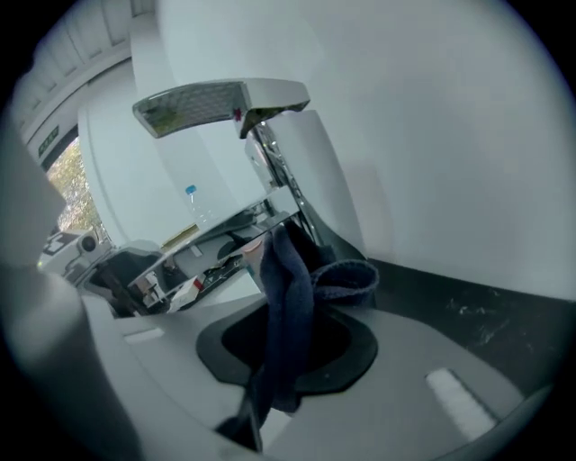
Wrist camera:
Quick one: depth of the spot at [347, 149], in cm? Tell me briefly.
Answer:
11.2cm, roughly.
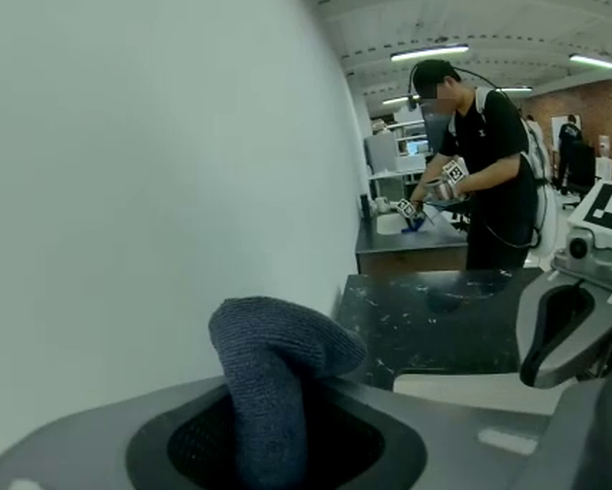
Quick one: depth of the spot at [295, 131], in cm? Tell me briefly.
Answer:
39.2cm, roughly.
